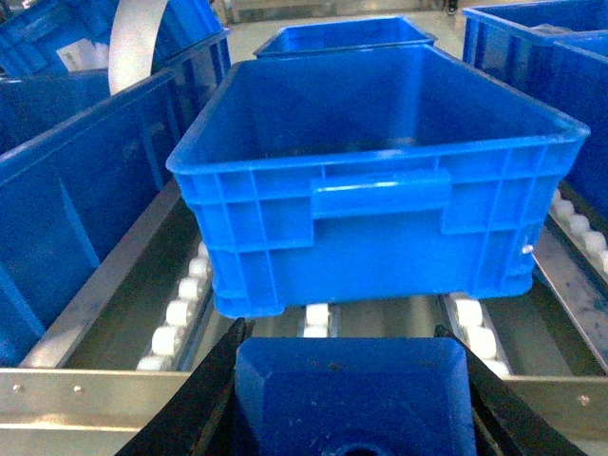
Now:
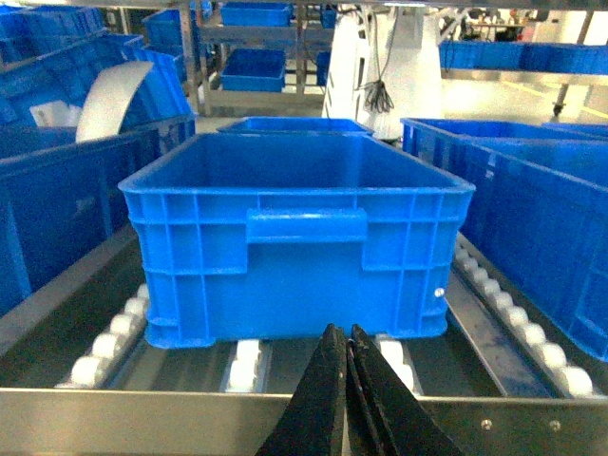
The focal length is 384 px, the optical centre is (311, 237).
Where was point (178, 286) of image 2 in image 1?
[242, 261]
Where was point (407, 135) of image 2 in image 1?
[470, 29]
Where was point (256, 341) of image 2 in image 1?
[325, 305]
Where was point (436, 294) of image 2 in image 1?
[524, 252]
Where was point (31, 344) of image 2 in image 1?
[111, 317]
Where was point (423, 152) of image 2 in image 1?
[491, 50]
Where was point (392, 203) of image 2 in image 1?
[481, 160]
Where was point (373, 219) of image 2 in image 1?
[458, 181]
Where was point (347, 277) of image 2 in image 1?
[423, 242]
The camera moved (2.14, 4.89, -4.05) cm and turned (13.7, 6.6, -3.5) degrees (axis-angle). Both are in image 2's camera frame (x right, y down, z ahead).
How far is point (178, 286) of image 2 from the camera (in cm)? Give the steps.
Match in image 1: (242, 261)
Lens distortion: small
Without the rotation = (242, 261) rotated by (-13.7, -6.6, 3.5) degrees = (186, 352)
Disparity in y = 352 − 286 = 66 px
Pixels from centre = 352 − 237 = 115 px
Depth = (focal length × move down − pixels from centre × move ahead) ÷ disparity = (384 × 4.89 − 115 × (-4.05)) ÷ 66 = (1877.76 − (-465.75)) ÷ 66 = 2343.51 ÷ 66 = 35.5 cm
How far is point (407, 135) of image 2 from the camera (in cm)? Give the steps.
Match in image 1: (470, 29)
Lens distortion: small
Without the rotation = (470, 29) rotated by (-13.7, -6.6, 3.5) degrees = (417, 149)
Disparity in y = 149 − 135 = 14 px
Pixels from centre = 149 − 237 = -88 px
Depth = (focal length × move down − pixels from centre × move ahead) ÷ disparity = (384 × 4.89 − (-88) × (-4.05)) ÷ 14 = (1877.76 − 356.4) ÷ 14 = 1521.36 ÷ 14 = 108.7 cm
